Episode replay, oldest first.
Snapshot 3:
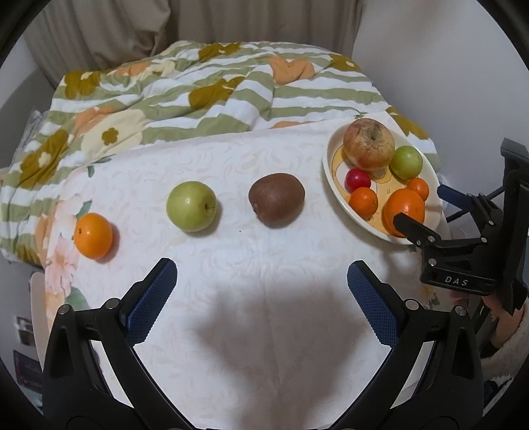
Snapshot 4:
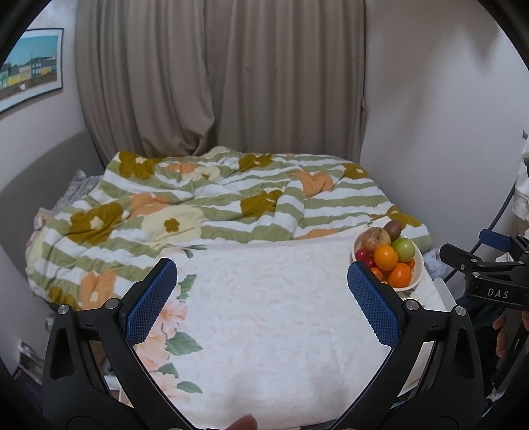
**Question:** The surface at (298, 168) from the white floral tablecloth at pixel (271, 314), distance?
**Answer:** roughly 931 millimeters

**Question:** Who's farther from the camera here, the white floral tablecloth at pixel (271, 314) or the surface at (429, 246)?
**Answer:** the surface at (429, 246)

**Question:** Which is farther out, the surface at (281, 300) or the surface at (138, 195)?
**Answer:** the surface at (138, 195)

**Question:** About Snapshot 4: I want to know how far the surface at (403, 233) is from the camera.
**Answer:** roughly 626 millimeters

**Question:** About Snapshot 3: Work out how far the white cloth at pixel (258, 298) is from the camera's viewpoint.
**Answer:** roughly 192 millimeters

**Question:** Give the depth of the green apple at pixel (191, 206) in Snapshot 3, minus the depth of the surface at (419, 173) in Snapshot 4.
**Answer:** -647 millimeters

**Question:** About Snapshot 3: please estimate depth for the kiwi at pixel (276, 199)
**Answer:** roughly 205 millimeters

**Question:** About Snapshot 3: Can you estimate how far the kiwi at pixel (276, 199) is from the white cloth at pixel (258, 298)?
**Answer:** roughly 103 millimeters

